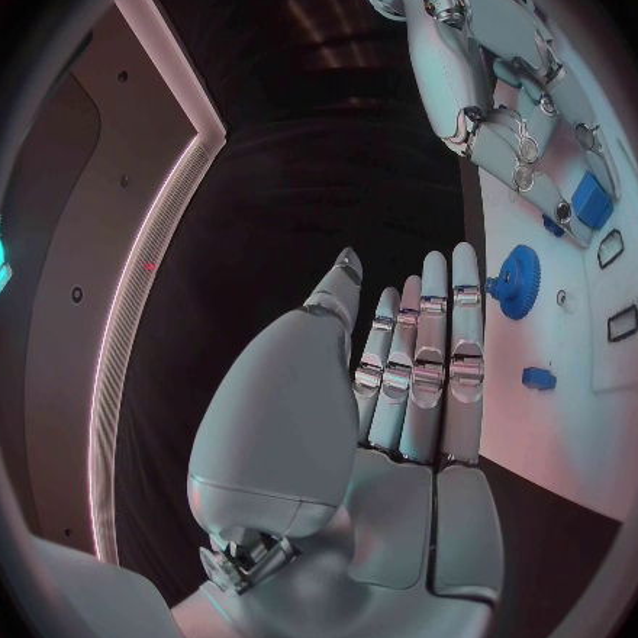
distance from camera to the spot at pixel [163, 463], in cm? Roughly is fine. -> 65 centimetres
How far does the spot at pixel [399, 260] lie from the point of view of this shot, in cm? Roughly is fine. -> 62 centimetres
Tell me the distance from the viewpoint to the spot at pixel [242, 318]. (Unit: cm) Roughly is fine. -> 78 centimetres
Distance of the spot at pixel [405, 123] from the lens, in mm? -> 780 millimetres
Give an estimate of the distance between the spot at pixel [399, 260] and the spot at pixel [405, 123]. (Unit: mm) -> 706 millimetres
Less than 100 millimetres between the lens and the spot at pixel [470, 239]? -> No
